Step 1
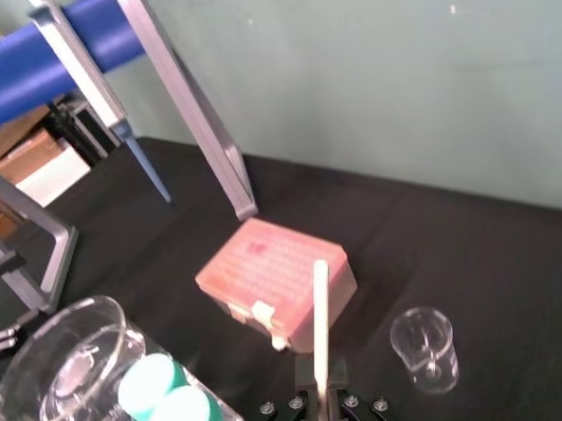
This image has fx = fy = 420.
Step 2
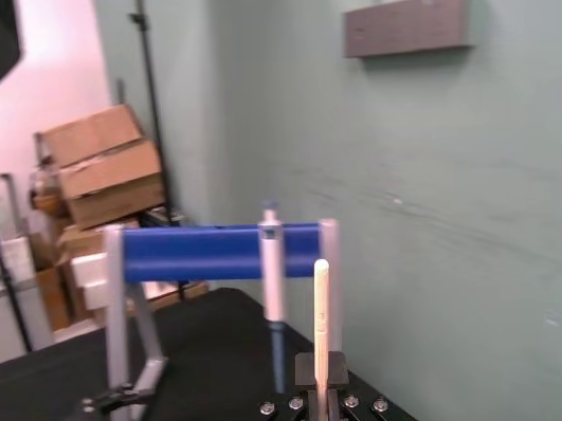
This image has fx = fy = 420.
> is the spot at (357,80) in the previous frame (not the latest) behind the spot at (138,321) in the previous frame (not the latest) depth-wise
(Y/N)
Y
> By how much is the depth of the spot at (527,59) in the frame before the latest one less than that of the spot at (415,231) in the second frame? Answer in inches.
11.6 in
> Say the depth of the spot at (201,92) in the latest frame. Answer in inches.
about 59.6 in
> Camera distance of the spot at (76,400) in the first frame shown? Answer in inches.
about 9.9 in
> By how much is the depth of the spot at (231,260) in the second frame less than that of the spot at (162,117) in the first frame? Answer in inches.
35.3 in
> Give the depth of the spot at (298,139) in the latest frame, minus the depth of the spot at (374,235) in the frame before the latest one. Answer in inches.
26.9 in
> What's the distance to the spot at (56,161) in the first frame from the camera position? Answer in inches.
about 64.8 in
